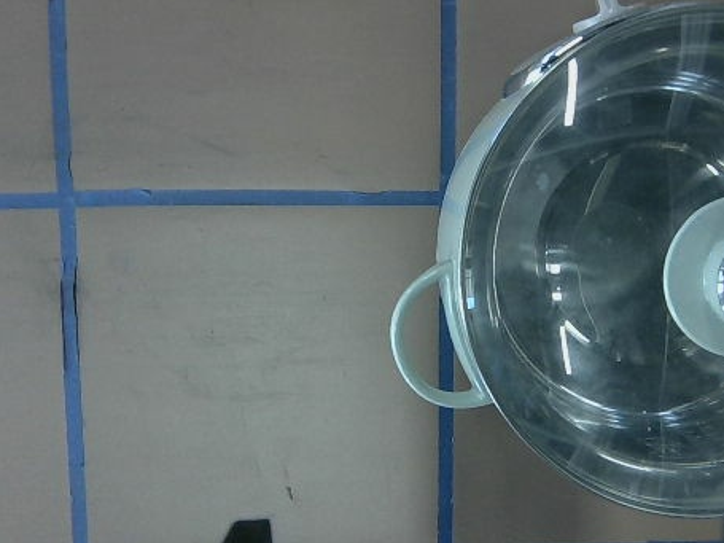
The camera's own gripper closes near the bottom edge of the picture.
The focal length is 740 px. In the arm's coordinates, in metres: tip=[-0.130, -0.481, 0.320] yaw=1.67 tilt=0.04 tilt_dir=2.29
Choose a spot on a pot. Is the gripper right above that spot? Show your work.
Pot: pixel (686, 269)
Where the gripper would land: (437, 316)
Gap right in the image ≈ 0.097 m
Gap up in the image ≈ 0.044 m
Image right, in the arm's axes = (cos(yaw), sin(yaw)) = (cos(1.67), sin(1.67)) = (-0.099, 0.995)
Image up, in the arm's axes = (-sin(yaw), cos(yaw)) = (-0.995, -0.099)
Move = gap right × image right + gap up × image up = 0.097 × (-0.099, 0.995) + 0.044 × (-0.995, -0.099) = (-0.053, 0.092) m
Goal = tip + move = (-0.130, -0.481) + (-0.053, 0.092) = (-0.183, -0.389) m
Length of the move = √((-0.053)² + 0.092²) = 0.106 m
Lined up (within 0.02 m)? 0.106 ≥ 0.02, so no
